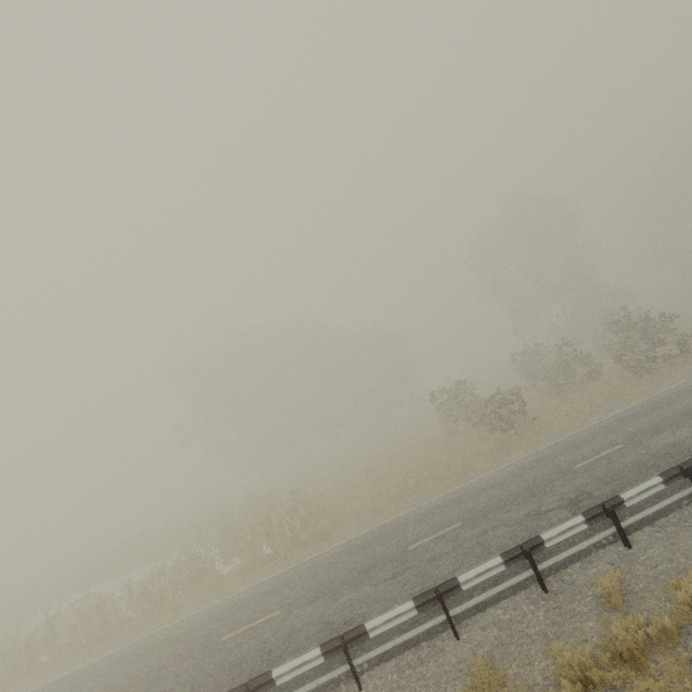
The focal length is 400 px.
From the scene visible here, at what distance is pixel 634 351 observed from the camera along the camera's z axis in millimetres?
20790

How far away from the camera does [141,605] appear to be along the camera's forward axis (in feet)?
54.6

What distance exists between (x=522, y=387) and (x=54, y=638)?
3111cm

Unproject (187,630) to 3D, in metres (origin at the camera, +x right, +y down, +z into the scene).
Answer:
(-5.13, 9.23, 12.76)

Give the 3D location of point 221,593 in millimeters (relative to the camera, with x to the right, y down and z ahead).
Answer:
(-4921, 9789, 15631)

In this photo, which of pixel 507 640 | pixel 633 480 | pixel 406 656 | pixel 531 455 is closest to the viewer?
pixel 507 640

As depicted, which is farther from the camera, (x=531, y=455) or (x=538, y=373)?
(x=538, y=373)

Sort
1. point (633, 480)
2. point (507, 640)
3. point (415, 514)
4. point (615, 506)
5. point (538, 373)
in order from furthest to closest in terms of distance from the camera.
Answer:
point (538, 373) → point (415, 514) → point (633, 480) → point (615, 506) → point (507, 640)

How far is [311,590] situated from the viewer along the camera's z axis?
11.8 meters

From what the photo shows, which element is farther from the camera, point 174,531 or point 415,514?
point 174,531

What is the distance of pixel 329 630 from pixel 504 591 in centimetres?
417

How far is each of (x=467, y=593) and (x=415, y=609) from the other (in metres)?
1.46

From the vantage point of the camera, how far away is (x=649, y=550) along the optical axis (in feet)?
26.2

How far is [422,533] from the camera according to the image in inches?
494

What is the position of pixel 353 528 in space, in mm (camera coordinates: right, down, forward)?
(313, 7709, 16715)

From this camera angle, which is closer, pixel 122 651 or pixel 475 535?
pixel 475 535

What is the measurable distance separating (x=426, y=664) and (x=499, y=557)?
8.06ft

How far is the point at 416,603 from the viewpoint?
795 centimetres

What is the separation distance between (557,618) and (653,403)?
12.2 meters
